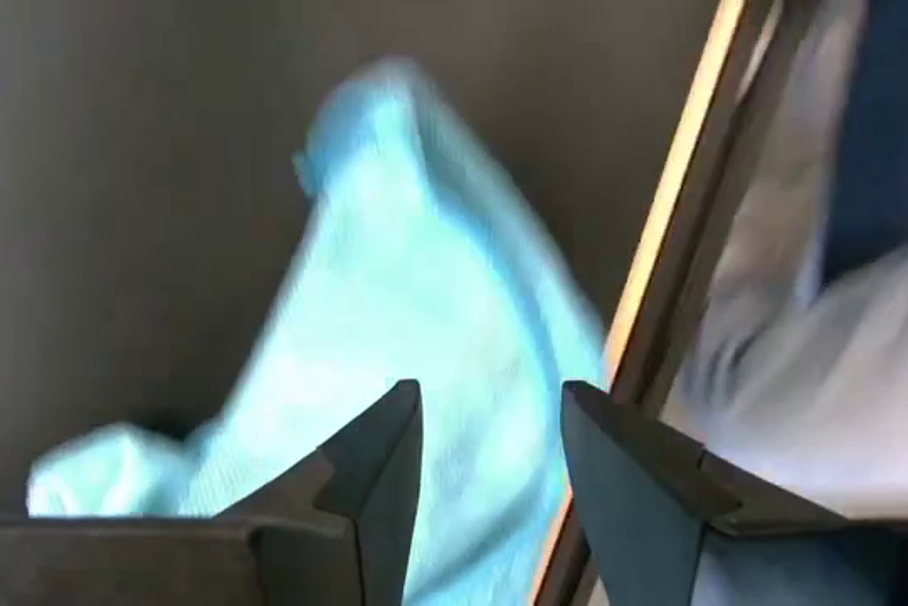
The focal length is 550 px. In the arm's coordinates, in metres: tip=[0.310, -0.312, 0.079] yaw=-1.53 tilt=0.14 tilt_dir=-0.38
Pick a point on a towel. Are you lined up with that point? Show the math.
Towel: pixel (389, 303)
Going straight down, the gripper lands at: (464, 319)
Offset right in the image ≈ -0.024 m
Offset up in the image ≈ 0.005 m
Image right, in the arm's axes = (cos(yaw), sin(yaw)) = (cos(-1.53), sin(-1.53)) = (0.041, -0.999)
Image up, in the arm's axes = (-sin(yaw), cos(yaw)) = (0.999, 0.041)
Move = offset right × image right + offset up × image up = -0.024 × (0.041, -0.999) + 0.005 × (0.999, 0.041) = (0.004, 0.024) m
Target = tip + move = (0.310, -0.312) + (0.004, 0.024) = (0.314, -0.288) m
Length of the move = √(0.004² + 0.024²) = 0.024 m
Lined up (within 0.02 m)? 0.024 ≥ 0.02, so no
